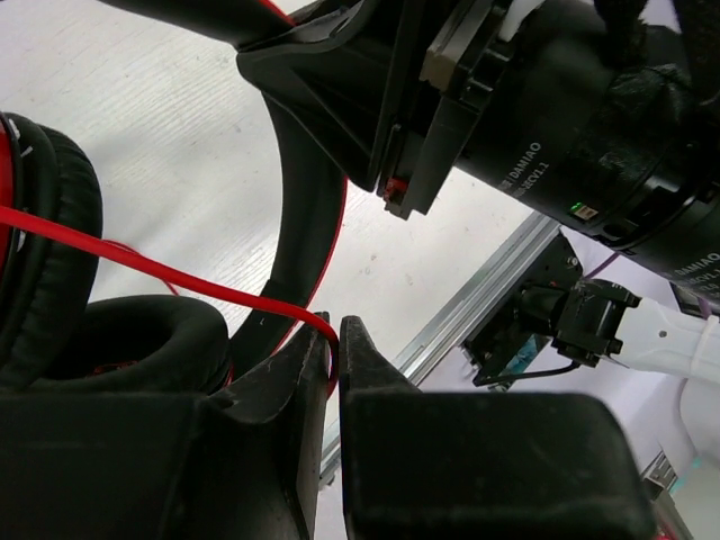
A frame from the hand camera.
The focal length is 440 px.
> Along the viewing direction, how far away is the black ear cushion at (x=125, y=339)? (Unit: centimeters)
around 17.9 centimeters
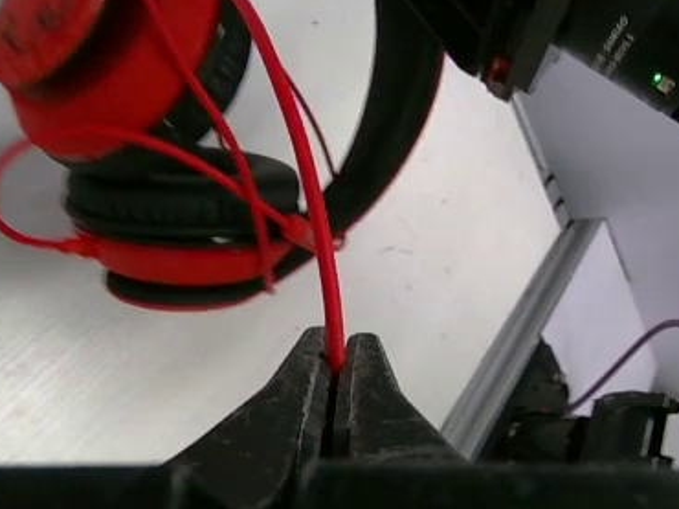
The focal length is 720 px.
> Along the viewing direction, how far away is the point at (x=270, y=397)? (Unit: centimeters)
around 10.5 centimeters
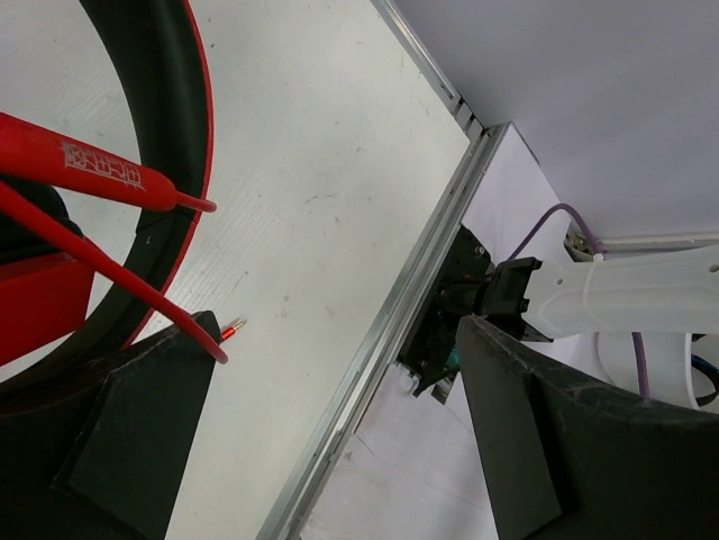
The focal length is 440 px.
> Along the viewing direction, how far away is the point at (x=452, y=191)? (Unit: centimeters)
around 58.7 centimeters
